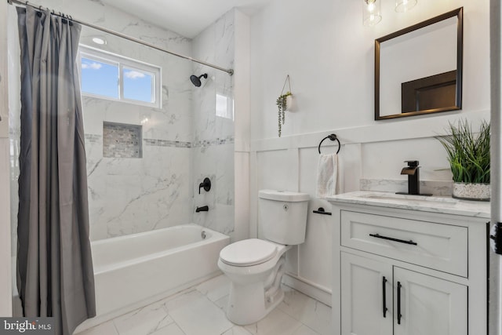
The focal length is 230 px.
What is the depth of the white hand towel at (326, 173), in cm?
167.6
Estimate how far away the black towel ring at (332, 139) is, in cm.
170.1
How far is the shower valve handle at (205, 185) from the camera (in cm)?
263.7
